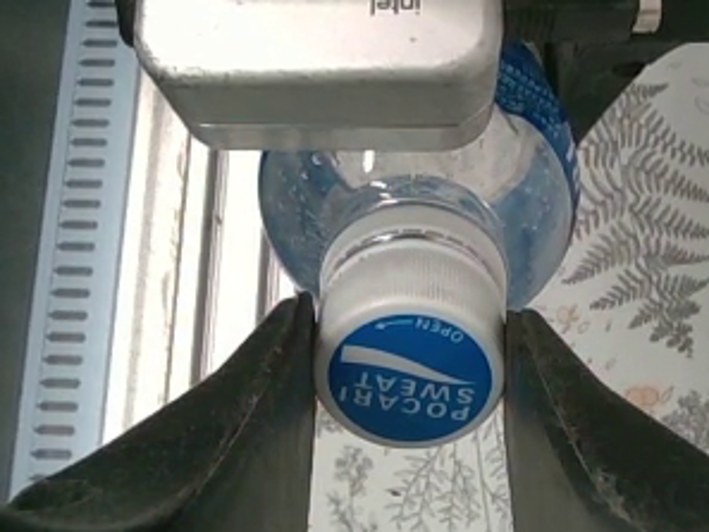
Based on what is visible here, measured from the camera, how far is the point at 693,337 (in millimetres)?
454

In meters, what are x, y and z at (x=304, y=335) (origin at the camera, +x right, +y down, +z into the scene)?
(-0.007, 0.010, 0.138)

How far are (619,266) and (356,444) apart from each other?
1.295 feet

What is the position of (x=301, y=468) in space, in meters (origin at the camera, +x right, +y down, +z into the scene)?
(-0.004, 0.018, 0.085)

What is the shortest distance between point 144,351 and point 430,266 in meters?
0.350

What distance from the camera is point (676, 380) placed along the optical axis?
0.451 m

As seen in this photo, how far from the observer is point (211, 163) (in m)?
0.484

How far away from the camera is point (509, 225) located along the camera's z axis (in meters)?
0.171

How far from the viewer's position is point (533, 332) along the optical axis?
0.129 m

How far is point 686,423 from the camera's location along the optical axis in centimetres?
44.7

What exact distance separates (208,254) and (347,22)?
378mm

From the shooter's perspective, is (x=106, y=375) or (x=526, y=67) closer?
(x=526, y=67)

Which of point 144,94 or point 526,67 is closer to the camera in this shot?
point 526,67

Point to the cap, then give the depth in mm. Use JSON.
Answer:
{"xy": [409, 378], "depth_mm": 111}

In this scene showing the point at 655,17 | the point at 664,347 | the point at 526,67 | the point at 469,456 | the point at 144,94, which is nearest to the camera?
the point at 469,456

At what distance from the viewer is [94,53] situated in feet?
1.633

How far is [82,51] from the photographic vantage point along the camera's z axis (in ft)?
1.635
